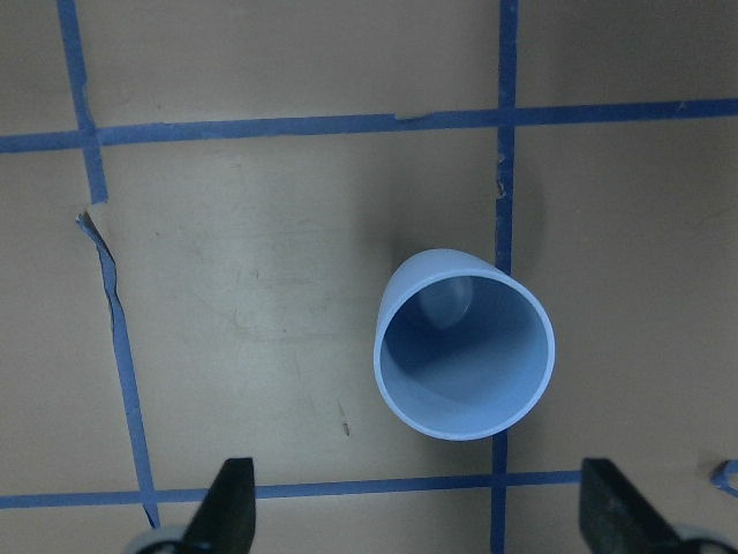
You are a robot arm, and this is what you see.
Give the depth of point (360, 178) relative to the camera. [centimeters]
Estimated at 31.7 centimeters.
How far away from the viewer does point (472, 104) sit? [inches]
The camera is 12.1 inches from point (472, 104).
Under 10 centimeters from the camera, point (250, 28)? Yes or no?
no
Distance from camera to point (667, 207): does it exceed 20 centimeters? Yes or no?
yes
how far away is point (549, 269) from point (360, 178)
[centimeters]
It's about 13.0 centimeters.
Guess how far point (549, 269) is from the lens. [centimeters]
Looks like 33.3 centimeters.
